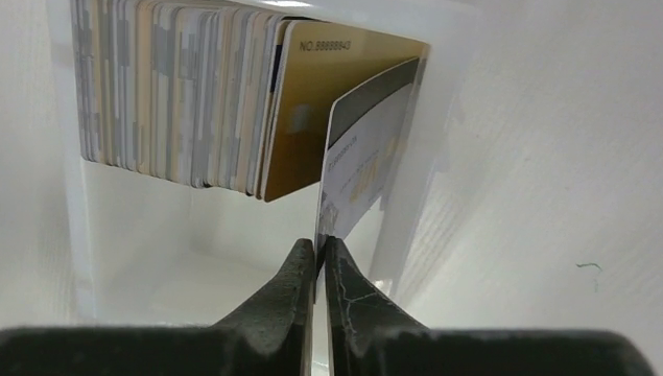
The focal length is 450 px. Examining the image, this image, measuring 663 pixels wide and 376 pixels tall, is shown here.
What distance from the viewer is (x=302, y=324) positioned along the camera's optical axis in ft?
0.265

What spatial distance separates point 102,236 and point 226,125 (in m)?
0.172

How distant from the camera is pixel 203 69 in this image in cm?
12.4

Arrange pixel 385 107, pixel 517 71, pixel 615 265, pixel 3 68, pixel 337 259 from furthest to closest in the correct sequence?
1. pixel 3 68
2. pixel 615 265
3. pixel 517 71
4. pixel 385 107
5. pixel 337 259

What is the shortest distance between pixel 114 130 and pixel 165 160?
1.8 cm

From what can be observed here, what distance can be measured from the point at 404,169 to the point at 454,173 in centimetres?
2.9

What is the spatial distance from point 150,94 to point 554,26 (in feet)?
0.484

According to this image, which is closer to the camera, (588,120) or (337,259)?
(337,259)

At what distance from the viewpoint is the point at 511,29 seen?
0.176m

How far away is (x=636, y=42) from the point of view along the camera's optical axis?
0.556ft

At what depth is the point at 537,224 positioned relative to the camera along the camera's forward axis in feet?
0.678

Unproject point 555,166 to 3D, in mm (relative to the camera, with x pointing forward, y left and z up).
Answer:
(194, -96, 9)

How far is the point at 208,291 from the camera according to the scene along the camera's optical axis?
26.5 centimetres

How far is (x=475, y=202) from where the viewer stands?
208 mm

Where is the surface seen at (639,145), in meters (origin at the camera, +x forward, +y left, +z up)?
(0.184, -0.125, 0.017)

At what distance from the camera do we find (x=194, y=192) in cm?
23.8

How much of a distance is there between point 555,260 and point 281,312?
17.2 cm

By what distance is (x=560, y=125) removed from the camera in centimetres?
18.7

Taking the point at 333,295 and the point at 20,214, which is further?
the point at 20,214

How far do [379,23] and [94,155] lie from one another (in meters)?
0.105

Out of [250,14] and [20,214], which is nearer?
[250,14]

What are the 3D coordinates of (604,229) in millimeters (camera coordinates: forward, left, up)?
(202, -122, -18)

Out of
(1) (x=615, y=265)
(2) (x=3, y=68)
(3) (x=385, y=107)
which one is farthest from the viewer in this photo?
(2) (x=3, y=68)
